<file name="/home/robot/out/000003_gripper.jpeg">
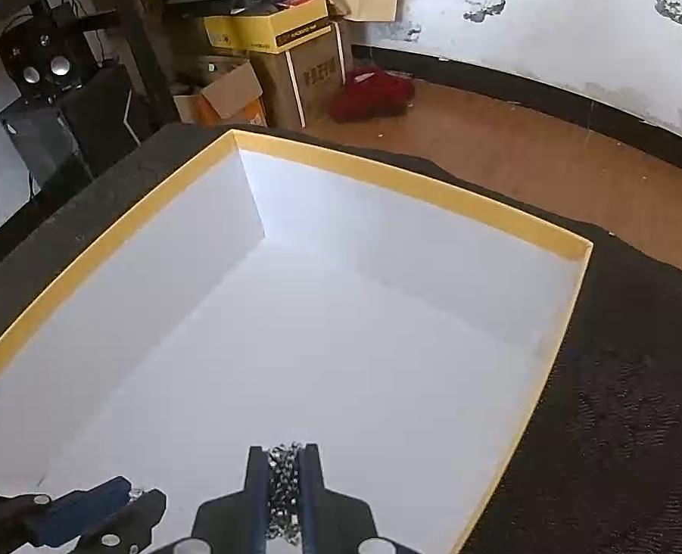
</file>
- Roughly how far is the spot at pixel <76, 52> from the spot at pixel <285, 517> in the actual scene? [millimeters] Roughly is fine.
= 1078
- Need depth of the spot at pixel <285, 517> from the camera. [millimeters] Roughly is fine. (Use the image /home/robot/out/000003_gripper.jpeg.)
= 112
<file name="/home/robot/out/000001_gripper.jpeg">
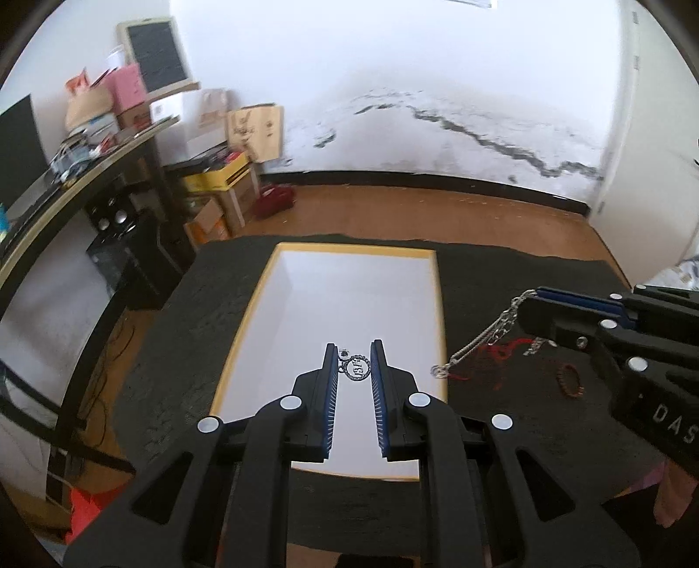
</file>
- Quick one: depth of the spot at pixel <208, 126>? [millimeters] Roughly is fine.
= 1052
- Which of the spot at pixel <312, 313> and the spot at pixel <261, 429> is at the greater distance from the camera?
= spot at pixel <312, 313>
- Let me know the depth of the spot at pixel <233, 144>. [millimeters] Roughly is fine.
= 1258
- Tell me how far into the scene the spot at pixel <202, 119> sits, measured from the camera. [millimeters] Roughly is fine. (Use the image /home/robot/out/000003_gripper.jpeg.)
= 1069
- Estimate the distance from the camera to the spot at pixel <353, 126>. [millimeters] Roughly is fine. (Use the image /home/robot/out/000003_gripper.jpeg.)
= 1360
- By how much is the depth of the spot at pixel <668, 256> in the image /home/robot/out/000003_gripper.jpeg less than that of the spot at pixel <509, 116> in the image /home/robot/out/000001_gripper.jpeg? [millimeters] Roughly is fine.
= 207
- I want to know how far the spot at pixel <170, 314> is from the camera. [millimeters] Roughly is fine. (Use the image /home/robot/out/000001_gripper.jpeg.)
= 452
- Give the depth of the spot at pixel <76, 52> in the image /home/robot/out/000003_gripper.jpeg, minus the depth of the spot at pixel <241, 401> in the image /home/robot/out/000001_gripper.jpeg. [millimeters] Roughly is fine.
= 527
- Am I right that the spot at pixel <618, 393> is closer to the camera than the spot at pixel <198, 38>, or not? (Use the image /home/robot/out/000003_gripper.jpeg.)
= yes
